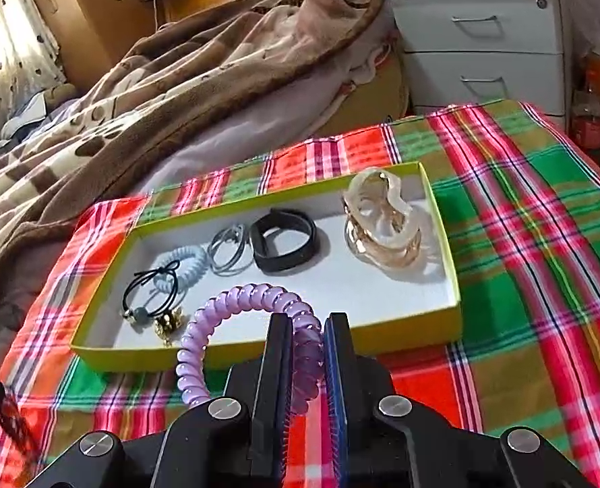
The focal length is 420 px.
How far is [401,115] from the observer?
0.969 meters

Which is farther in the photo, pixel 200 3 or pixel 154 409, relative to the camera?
pixel 200 3

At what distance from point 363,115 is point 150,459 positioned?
0.901m

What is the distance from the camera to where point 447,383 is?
0.209m

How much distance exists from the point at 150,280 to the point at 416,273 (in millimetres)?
237

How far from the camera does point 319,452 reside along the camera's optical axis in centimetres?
20.4

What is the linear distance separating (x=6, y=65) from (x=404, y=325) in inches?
109.23

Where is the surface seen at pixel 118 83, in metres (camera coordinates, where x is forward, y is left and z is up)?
(1.287, 0.644, 0.558)

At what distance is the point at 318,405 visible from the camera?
0.743 ft

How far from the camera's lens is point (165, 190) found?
491 mm

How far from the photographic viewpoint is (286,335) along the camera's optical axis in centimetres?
10.5

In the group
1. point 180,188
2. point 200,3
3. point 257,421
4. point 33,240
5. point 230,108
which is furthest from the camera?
point 200,3

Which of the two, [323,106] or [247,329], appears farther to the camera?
[323,106]

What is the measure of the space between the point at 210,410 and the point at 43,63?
111.27 inches

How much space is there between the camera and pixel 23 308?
536mm

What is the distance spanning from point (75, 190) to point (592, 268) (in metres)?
0.693

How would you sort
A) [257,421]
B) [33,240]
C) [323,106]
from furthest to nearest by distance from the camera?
[323,106], [33,240], [257,421]

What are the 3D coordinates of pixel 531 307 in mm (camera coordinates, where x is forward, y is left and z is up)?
(222, -140, -40)

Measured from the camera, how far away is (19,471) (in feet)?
0.765

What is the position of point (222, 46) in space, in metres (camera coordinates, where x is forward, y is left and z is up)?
(1.103, 0.230, 0.575)

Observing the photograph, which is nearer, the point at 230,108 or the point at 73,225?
the point at 73,225

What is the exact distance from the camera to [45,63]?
2089mm

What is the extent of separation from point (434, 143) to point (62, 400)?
0.407m
